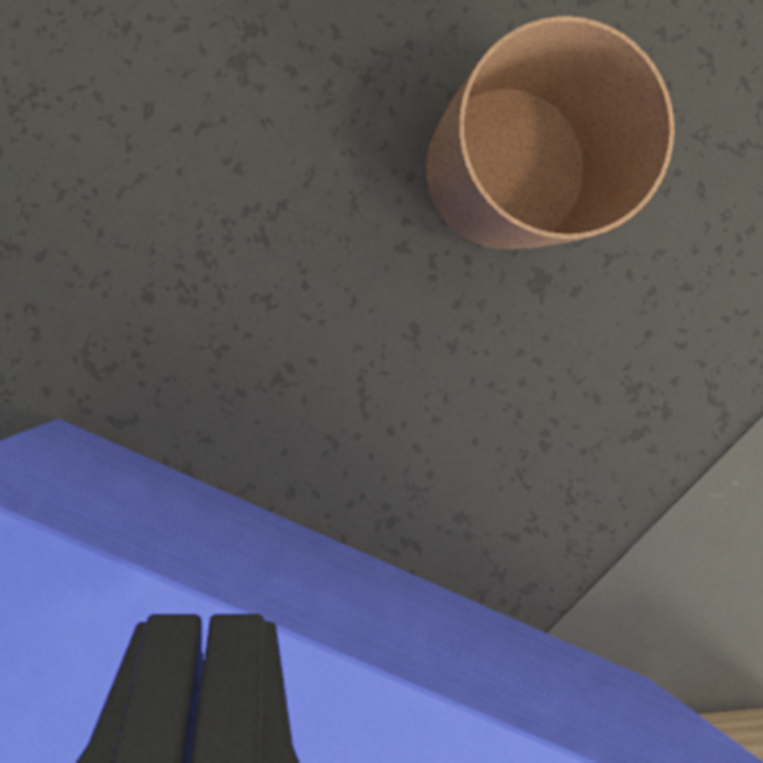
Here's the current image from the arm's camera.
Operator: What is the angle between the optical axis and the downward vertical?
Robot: 10°
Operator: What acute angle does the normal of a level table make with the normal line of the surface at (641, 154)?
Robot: 87°
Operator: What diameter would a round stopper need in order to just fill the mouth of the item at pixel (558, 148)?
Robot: 6.5 cm
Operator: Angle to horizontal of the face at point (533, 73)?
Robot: 85°
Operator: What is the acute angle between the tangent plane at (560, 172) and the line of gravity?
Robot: 90°
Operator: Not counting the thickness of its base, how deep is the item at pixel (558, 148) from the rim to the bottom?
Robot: 5.9 cm
